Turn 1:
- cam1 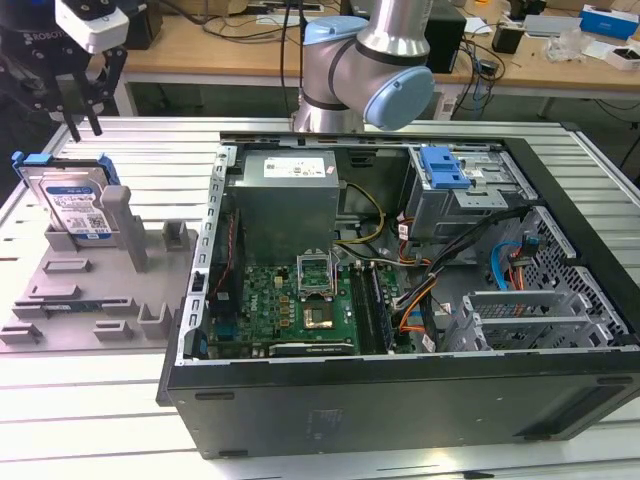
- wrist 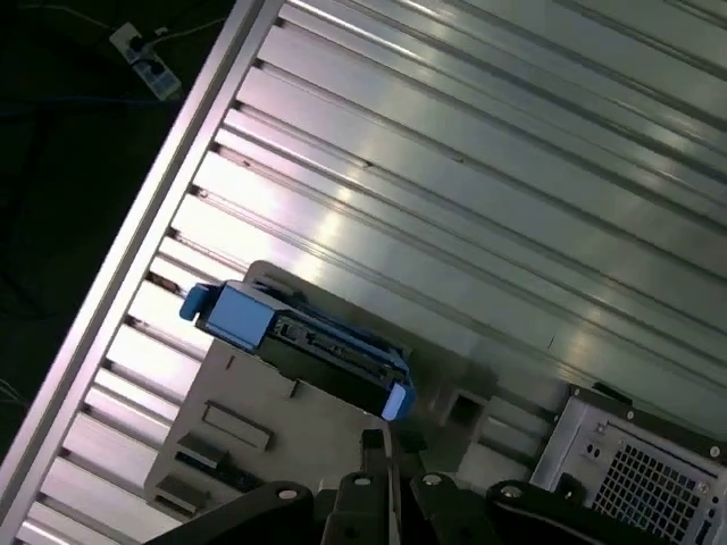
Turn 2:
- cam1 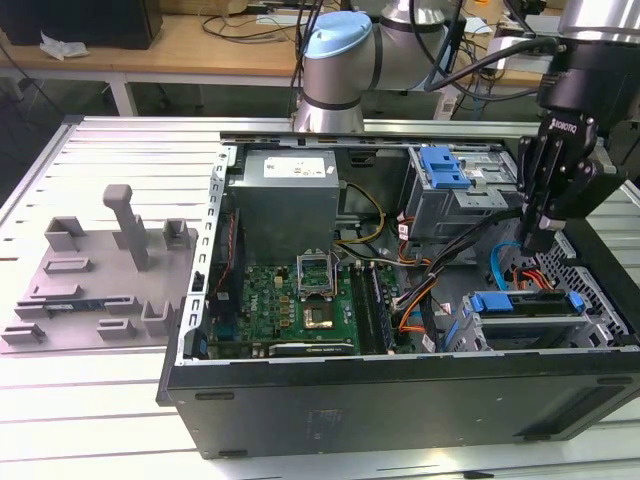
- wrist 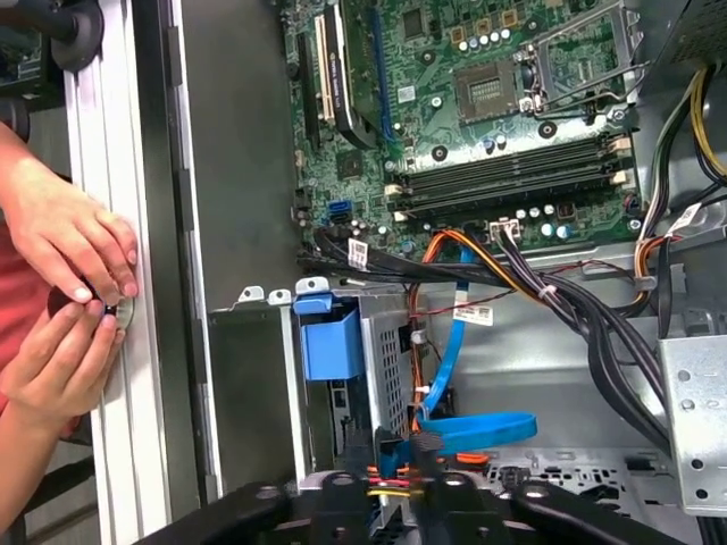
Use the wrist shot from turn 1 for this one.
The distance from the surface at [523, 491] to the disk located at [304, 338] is 0.12 m.
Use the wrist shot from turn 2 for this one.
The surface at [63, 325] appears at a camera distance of 0.41 m.
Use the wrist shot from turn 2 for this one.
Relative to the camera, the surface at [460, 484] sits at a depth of 0.11 m.
